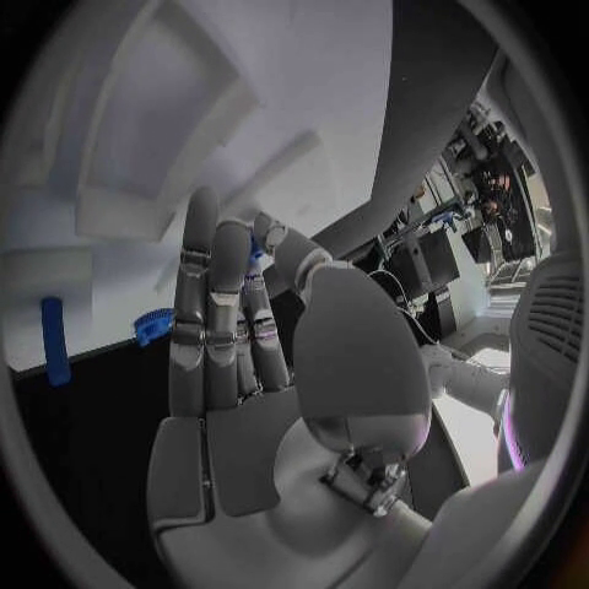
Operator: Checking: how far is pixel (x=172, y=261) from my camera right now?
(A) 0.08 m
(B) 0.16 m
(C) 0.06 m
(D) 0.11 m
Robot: D
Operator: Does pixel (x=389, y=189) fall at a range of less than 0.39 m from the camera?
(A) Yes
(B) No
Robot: A
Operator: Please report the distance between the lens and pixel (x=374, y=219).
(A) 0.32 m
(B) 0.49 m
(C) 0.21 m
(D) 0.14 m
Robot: A
